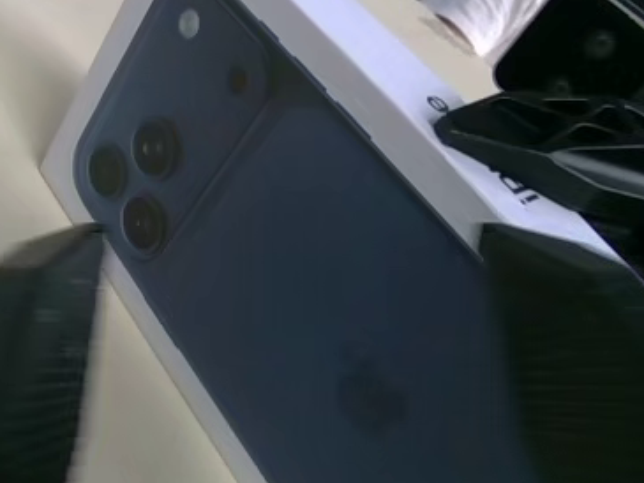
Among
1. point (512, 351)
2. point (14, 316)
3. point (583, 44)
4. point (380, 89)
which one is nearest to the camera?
point (14, 316)

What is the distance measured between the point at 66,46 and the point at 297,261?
0.145 m

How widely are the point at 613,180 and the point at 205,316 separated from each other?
9.1cm

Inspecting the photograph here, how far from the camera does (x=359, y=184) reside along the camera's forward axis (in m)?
0.139

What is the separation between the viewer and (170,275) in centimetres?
16.9

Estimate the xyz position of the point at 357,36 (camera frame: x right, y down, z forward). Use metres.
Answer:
(0.008, -0.045, 0.152)

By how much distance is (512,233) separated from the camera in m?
0.107

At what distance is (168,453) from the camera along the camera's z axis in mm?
154

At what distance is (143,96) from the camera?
0.555ft

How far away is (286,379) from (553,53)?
130 mm

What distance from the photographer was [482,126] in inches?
5.34

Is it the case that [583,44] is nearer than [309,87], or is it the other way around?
[309,87]

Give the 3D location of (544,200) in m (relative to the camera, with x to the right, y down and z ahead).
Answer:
(0.042, -0.008, 0.139)

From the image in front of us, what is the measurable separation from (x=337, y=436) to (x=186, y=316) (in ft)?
0.152

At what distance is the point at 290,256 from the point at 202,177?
0.031 metres

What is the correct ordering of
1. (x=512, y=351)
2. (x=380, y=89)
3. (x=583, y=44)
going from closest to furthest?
1. (x=512, y=351)
2. (x=380, y=89)
3. (x=583, y=44)

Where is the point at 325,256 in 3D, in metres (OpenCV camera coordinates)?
(0.000, 0.003, 0.146)

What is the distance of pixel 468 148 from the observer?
5.23 inches

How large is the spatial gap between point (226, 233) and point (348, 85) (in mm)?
46

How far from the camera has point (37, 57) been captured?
0.224 meters

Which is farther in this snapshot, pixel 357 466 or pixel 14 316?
pixel 357 466

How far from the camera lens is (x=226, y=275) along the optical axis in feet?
0.526

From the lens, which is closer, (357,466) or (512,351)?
(512,351)
